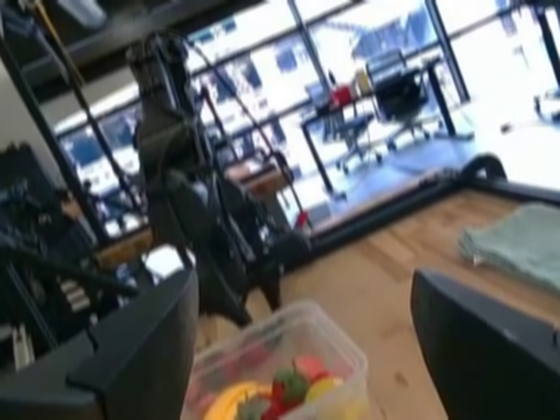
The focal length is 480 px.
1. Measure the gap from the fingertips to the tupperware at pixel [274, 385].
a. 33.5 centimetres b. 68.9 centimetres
a.
